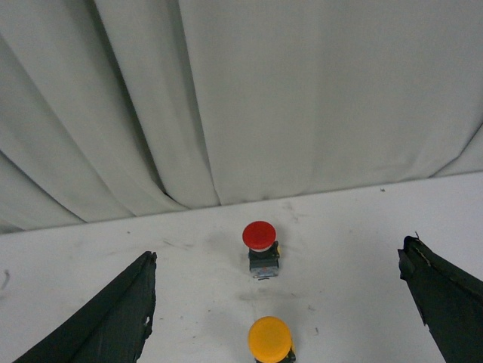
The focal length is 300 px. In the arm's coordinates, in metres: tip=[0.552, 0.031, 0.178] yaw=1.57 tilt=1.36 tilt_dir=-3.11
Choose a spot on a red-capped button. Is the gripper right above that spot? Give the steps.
Red-capped button: at (260, 246)
Going straight down, the gripper lands: below the image
Gap right in the image ~ -0.015 m
Gap up in the image ~ 0.141 m
Image right, in the arm's axes = (cos(yaw), sin(yaw)) = (cos(1.57), sin(1.57)) = (0.001, 1.000)
Image up, in the arm's axes = (-sin(yaw), cos(yaw)) = (-1.000, 0.001)
Move = gap right * image right + gap up * image up = -0.015 * (0.001, 1.000) + 0.141 * (-1.000, 0.001) = (-0.141, -0.015) m
New position = tip + move = (0.552, 0.031) + (-0.141, -0.015) = (0.411, 0.016) m
Distance to move = sqrt((-0.141)**2 + (-0.015)**2) = 0.142 m
Lined up (within 0.02 m)? 0.142 >= 0.02, so no
